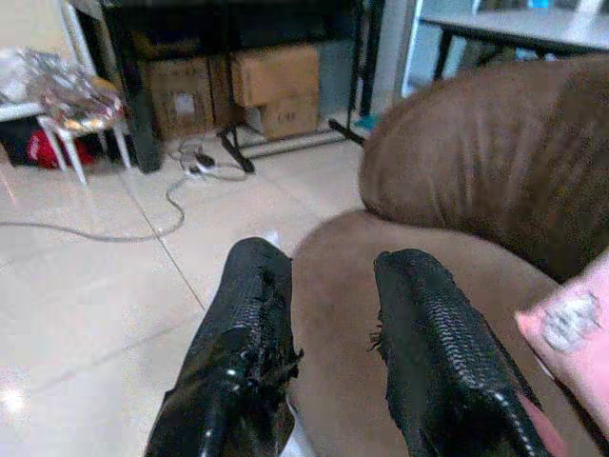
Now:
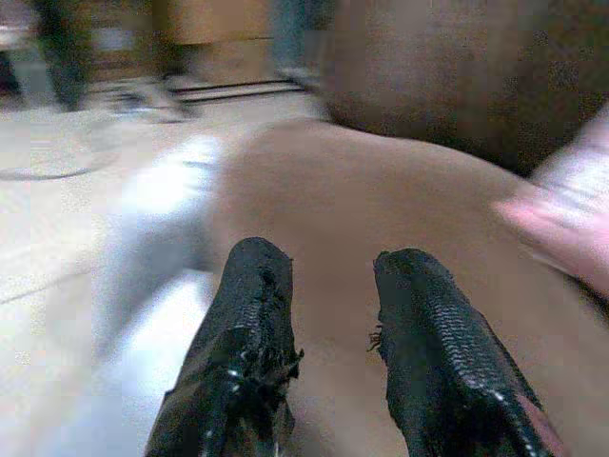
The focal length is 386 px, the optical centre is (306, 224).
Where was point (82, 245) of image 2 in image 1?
[163, 305]
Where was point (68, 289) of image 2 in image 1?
[153, 347]
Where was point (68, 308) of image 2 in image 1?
[154, 365]
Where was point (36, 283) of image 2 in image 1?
[129, 340]
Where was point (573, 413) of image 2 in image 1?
out of view
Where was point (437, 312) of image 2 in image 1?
on the gripper
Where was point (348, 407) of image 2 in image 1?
out of view
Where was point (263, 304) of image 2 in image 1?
on the gripper
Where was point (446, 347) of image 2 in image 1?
on the gripper
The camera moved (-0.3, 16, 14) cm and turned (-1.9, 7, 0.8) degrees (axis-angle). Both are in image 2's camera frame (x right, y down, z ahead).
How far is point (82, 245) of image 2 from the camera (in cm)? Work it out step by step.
In image 1: (163, 305)
Lens distortion: small
Without the rotation = (163, 305) rotated by (1.9, -7, -0.8) degrees = (109, 298)
Parallax in y = 298 - 245 = 53 px
Pixels from centre = 298 - 224 = 74 px
Depth = (focal length · move down - pixels from centre · move ahead) / parallax = (386 · 16 - 74 · 14) / 53 = (6176 - 1036) / 53 = 5140 / 53 = 97.0 cm
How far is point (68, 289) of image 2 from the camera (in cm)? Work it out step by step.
In image 1: (153, 347)
Lens distortion: small
Without the rotation = (153, 347) rotated by (1.9, -7, -0.8) degrees = (99, 342)
Parallax in y = 342 - 289 = 53 px
Pixels from centre = 342 - 224 = 118 px
Depth = (focal length · move down - pixels from centre · move ahead) / parallax = (386 · 16 - 118 · 14) / 53 = (6176 - 1652) / 53 = 4524 / 53 = 85.4 cm
